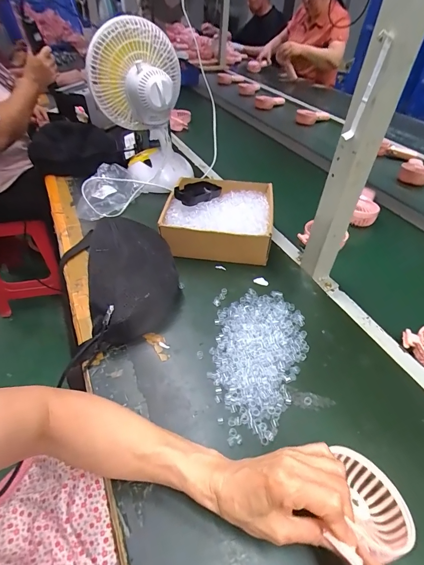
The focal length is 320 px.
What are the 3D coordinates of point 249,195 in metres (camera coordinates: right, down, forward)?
(0.080, -0.185, 0.678)

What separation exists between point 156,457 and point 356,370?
0.937 feet

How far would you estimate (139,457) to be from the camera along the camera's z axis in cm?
31.3

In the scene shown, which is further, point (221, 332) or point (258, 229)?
point (258, 229)

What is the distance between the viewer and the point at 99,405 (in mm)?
342

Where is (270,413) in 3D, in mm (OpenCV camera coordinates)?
(72, 161, 392)

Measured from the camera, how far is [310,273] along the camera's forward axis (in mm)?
582

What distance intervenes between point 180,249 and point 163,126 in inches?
12.95

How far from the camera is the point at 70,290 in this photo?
54.1 cm

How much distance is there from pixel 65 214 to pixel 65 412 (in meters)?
0.518

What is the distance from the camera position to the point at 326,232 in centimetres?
52.6

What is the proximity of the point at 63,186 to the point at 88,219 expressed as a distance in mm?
195

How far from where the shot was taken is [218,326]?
0.493m

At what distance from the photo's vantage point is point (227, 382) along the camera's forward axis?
1.369 ft

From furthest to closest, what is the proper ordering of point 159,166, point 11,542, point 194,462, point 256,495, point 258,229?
point 159,166 > point 258,229 > point 11,542 > point 194,462 > point 256,495

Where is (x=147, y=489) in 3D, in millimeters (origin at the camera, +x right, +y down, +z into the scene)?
(-68, 219, 339)

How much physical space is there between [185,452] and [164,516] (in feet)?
0.226

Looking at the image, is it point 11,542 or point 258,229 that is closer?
point 11,542

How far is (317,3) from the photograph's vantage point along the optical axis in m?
1.692

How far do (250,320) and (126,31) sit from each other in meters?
0.677

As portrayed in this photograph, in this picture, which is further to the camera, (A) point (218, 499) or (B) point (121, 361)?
(B) point (121, 361)

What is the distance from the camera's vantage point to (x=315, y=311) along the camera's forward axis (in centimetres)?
52.4

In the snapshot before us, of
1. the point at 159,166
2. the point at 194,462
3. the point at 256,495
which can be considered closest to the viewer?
the point at 256,495
